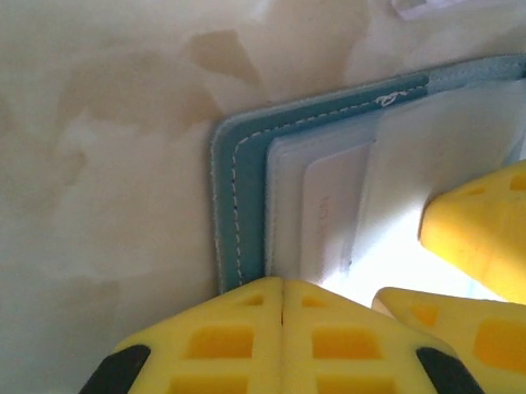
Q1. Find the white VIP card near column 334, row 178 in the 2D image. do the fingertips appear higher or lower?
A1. lower

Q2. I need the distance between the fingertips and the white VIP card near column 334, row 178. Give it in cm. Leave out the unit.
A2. 2.9

